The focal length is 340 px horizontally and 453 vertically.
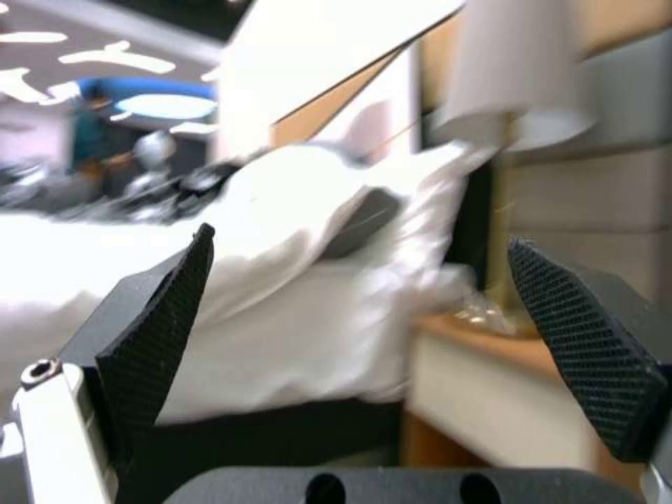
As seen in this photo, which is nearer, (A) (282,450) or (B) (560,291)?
(B) (560,291)

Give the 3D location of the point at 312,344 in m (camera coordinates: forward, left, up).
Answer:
(0.680, 0.049, -0.133)

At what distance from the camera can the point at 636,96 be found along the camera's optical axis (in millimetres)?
671

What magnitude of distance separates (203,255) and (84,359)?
0.159ft

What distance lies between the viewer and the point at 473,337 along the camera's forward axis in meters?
0.669

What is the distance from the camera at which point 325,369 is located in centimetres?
68.5

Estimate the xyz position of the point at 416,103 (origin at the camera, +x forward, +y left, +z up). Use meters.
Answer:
(1.089, -0.254, 0.360)

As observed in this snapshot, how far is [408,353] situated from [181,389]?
1.582 feet

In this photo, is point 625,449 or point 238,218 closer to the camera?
point 625,449

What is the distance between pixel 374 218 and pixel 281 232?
307mm

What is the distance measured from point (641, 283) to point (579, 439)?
1.121ft

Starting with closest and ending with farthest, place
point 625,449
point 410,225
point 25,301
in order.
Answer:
point 625,449 < point 25,301 < point 410,225

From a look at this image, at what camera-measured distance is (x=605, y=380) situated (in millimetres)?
81

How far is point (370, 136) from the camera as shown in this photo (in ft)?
4.249

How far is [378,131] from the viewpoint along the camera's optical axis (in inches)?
49.46

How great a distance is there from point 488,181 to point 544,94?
33.5 centimetres

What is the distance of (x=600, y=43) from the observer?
72.1cm

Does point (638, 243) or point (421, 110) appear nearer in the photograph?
point (638, 243)

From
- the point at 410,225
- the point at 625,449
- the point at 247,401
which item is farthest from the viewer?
the point at 410,225

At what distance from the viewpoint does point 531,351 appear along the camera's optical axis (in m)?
0.603

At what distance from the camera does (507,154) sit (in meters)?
0.750

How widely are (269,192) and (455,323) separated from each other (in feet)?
1.496

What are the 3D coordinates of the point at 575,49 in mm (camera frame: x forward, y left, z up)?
(607, -427, 276)
